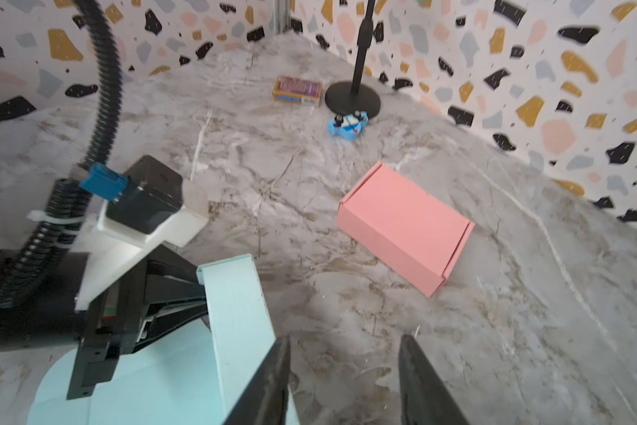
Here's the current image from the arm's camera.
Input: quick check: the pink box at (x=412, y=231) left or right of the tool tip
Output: Hmm, right.
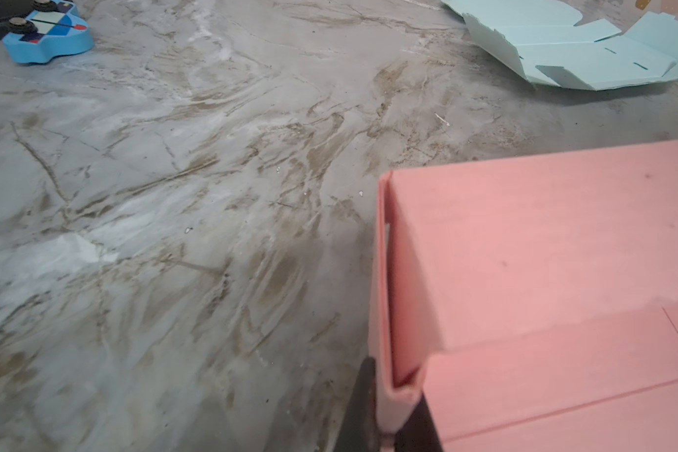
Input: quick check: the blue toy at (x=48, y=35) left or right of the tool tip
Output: Hmm, left.
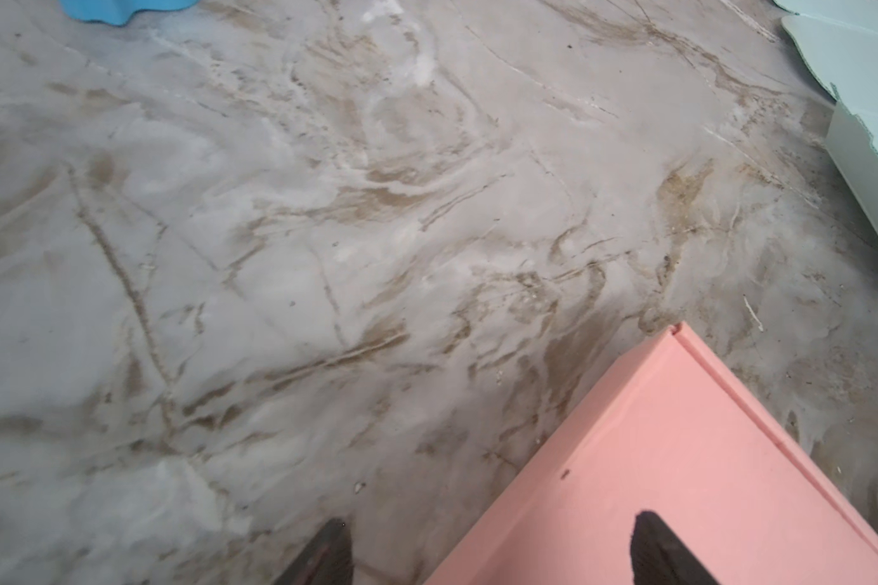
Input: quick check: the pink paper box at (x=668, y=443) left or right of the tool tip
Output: Hmm, right.
